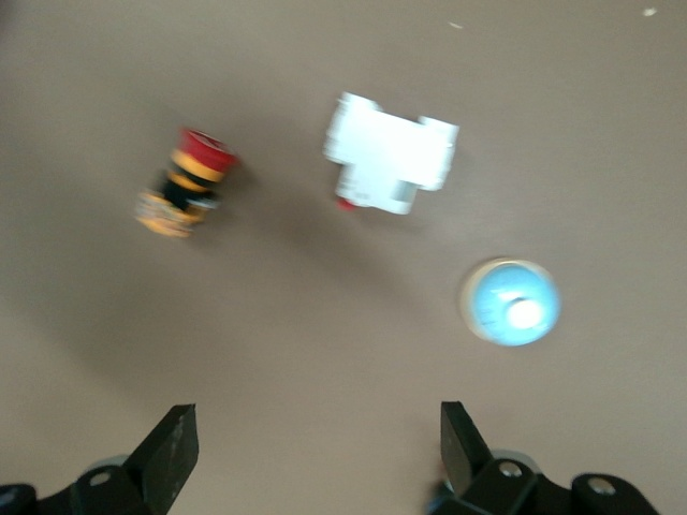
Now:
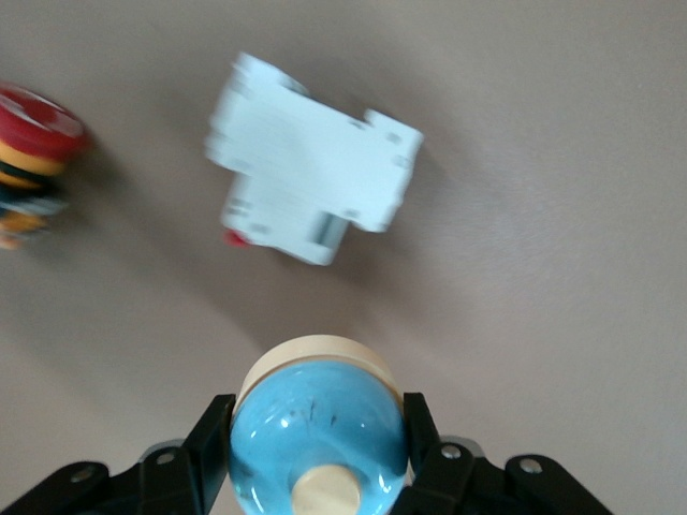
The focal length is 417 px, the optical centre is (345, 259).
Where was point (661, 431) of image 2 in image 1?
[640, 313]
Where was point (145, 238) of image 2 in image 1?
[272, 221]
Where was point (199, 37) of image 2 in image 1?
[305, 87]
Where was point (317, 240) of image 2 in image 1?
[399, 198]
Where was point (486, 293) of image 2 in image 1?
[506, 230]
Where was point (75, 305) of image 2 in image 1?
[222, 275]
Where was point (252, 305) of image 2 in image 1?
[348, 258]
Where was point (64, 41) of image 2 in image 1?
[219, 99]
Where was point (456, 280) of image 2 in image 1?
[485, 223]
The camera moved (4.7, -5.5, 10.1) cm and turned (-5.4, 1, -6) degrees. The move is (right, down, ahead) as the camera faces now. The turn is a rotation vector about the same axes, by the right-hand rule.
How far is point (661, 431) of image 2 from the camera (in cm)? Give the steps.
Same point in image 1: (640, 313)
Lens distortion: small
Without the rotation = (640, 313) rotated by (5.4, -1, 6) degrees = (621, 302)
Disparity in y = 302 - 431 = -129 px
Pixels from centre = 302 - 259 = 43 px
Depth = (focal length * move down - pixels from centre * move ahead) / disparity = (417 * (-5.5) - 43 * 10.1) / (-129) = (-2293.5 - 434.3) / (-129) = -2727.8 / (-129) = 21.1 cm
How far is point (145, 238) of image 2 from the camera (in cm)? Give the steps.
Same point in image 1: (272, 221)
Lens distortion: small
Without the rotation = (272, 221) rotated by (5.4, -1, 6) degrees = (270, 173)
Disparity in x = 270 - 145 = 125 px
Pixels from centre = 270 - 345 = -75 px
Depth = (focal length * move right - pixels from centre * move ahead) / disparity = (417 * 4.7 - (-75) * 10.1) / 125 = (1959.9 - (-757.5)) / 125 = 2717.4 / 125 = 21.7 cm
